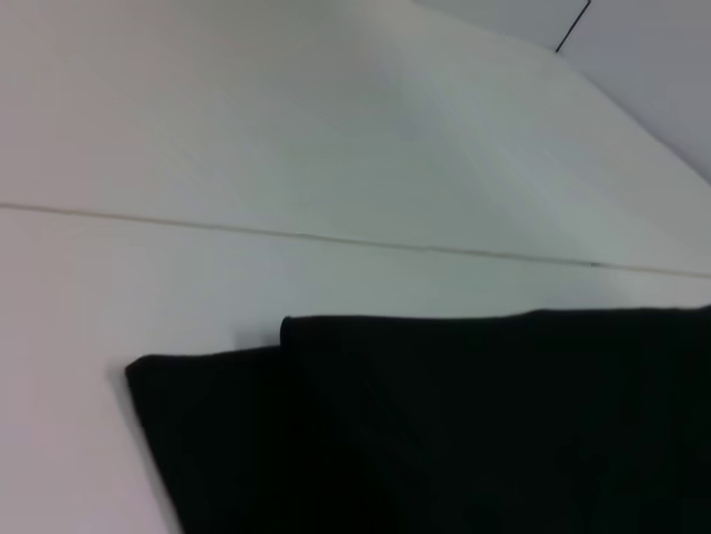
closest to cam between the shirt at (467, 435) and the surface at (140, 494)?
the surface at (140, 494)
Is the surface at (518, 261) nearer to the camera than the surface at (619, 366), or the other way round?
the surface at (619, 366)
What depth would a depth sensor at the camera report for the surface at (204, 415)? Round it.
10 inches
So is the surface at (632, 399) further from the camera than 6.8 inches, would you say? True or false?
true
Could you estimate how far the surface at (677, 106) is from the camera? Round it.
39 inches
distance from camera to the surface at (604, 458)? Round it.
13 inches
